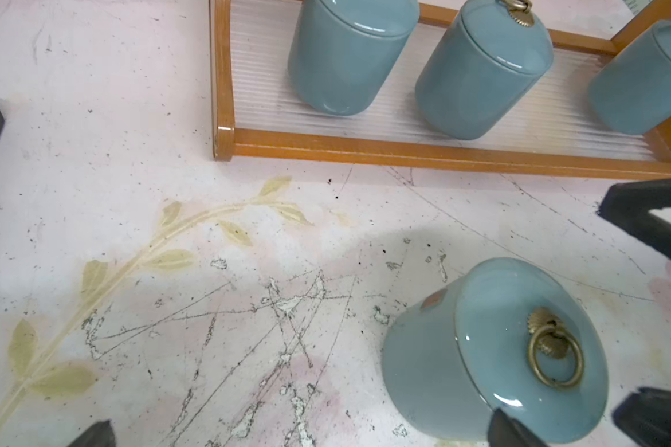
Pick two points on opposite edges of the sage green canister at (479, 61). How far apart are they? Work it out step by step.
True size ≈ 7.0 cm
Edges: (446, 30), (518, 99)
Apparent size = √((518 − 446)² + (99 − 30)²) = 100 px
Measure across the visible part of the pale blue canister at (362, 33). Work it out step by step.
True size ≈ 7.0 cm
Edges: (299, 15), (403, 46)
Apparent size = √((403 − 299)² + (46 − 15)²) = 109 px
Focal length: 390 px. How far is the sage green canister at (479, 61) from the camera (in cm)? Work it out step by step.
Depth = focal length × true size ÷ apparent size = 390 × 7.0 ÷ 100 = 27.3 cm
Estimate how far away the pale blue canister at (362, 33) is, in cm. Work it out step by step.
Depth = focal length × true size ÷ apparent size = 390 × 7.0 ÷ 109 = 25.0 cm
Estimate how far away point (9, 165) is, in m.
0.234
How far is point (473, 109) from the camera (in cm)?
29.5
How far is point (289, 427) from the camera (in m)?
0.215
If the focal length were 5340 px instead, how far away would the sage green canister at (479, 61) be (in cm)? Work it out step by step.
Depth = focal length × true size ÷ apparent size = 5340 × 7.0 ÷ 100 = 373.8 cm
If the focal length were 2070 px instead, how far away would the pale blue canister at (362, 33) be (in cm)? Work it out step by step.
Depth = focal length × true size ÷ apparent size = 2070 × 7.0 ÷ 109 = 132.9 cm
